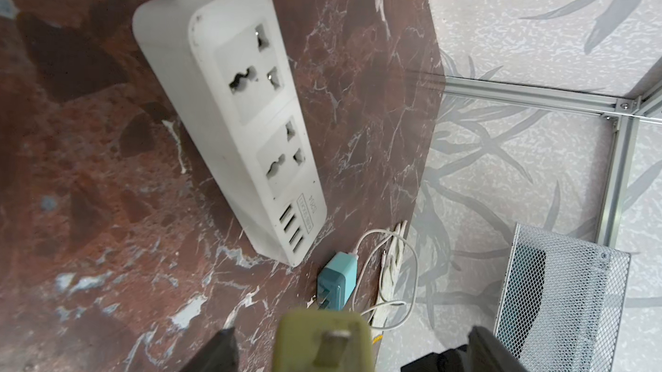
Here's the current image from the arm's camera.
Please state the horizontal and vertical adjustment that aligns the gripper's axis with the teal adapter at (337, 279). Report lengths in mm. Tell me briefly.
Shift 15 millimetres left and 148 millimetres down.
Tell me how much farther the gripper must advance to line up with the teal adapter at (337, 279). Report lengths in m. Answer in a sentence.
To be level with the teal adapter at (337, 279), the gripper must still advance 0.170 metres.
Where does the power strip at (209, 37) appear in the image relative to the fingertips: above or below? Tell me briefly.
The power strip at (209, 37) appears above the fingertips in the image.
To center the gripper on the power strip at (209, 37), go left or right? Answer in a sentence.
Compared with the jaws, the power strip at (209, 37) is off to the left.
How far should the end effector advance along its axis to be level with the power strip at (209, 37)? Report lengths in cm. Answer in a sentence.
The power strip at (209, 37) lies ahead of the gripper tips, along the gripper axis, by 6.3 centimetres.
